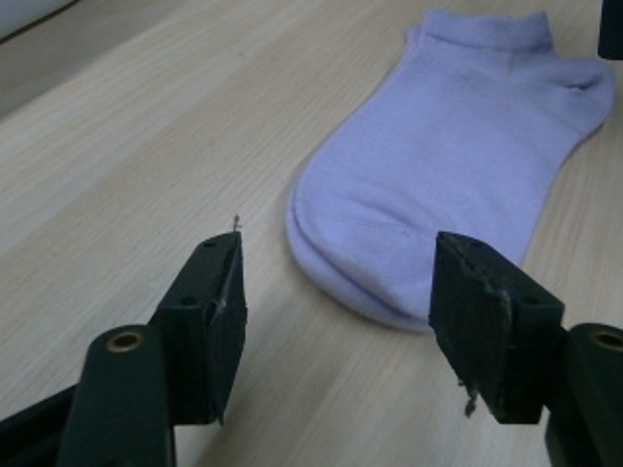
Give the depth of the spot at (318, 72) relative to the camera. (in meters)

0.192

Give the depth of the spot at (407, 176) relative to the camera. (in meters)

0.162

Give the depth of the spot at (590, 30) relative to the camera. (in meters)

0.265

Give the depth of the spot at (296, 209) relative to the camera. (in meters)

0.143

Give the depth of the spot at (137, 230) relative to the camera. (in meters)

0.136

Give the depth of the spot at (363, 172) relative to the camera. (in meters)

0.158

